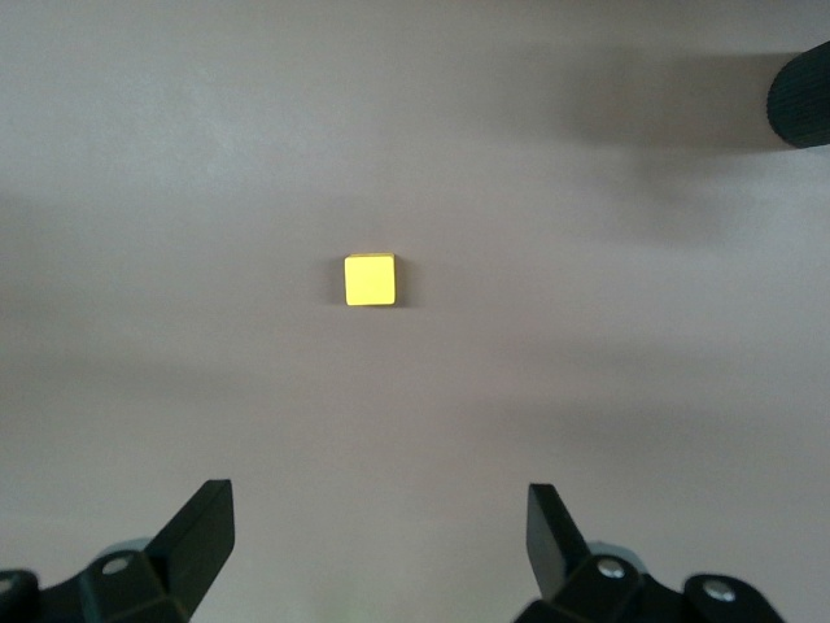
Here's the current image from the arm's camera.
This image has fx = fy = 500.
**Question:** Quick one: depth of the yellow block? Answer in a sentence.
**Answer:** From the look of it, the yellow block is 51.1 centimetres from the camera.

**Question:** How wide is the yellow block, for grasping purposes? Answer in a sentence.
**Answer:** To grasp the yellow block, the gripper must open about 5.0 centimetres.

